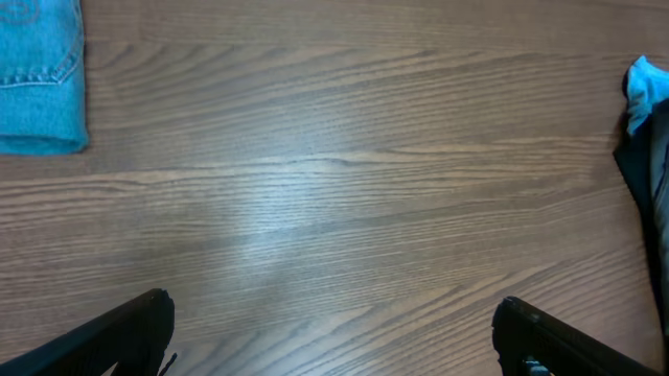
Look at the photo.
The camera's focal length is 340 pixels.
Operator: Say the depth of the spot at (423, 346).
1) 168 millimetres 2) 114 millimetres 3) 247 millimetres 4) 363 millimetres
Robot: 4)
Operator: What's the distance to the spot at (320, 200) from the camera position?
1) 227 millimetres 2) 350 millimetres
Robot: 2)
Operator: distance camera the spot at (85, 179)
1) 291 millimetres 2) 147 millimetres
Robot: 1)
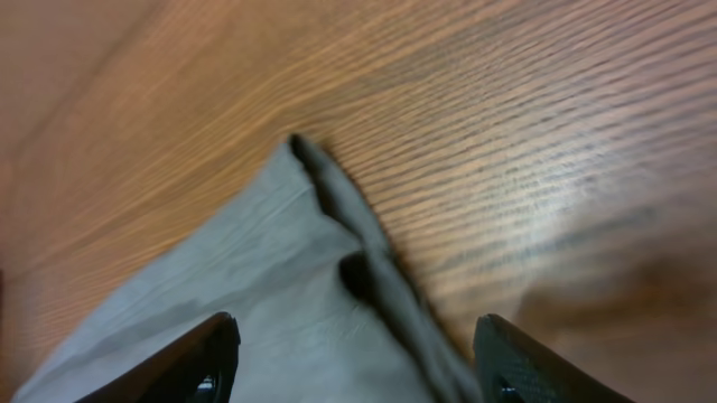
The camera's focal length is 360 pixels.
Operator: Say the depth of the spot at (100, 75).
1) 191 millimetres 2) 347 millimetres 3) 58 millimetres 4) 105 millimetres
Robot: 2)
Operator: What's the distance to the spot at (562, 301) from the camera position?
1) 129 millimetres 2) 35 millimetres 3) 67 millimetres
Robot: 1)
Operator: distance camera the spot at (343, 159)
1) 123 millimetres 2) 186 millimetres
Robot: 2)
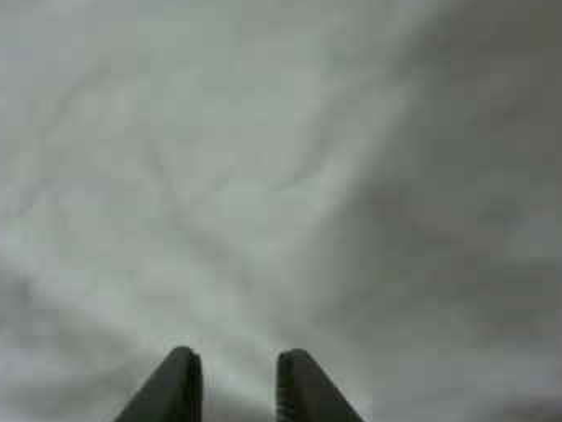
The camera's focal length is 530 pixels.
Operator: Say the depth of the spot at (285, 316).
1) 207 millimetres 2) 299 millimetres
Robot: 1)
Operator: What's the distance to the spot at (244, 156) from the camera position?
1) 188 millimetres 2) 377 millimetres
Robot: 1)
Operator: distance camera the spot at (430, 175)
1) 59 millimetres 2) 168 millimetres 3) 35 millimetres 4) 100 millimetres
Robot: 2)
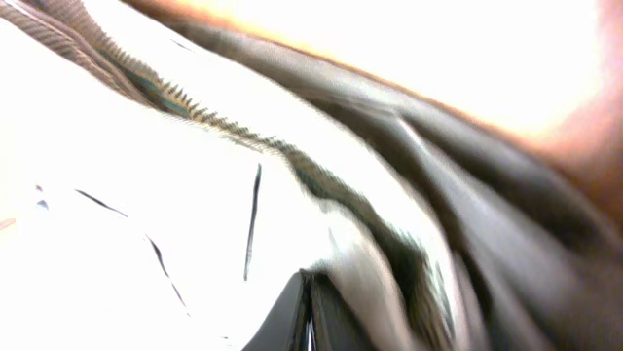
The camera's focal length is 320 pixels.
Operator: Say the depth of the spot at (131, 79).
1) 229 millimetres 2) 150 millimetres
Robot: 2)
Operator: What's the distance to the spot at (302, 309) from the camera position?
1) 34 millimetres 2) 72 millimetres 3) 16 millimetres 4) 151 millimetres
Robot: 2)
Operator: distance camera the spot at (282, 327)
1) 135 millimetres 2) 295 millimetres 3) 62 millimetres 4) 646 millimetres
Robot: 3)
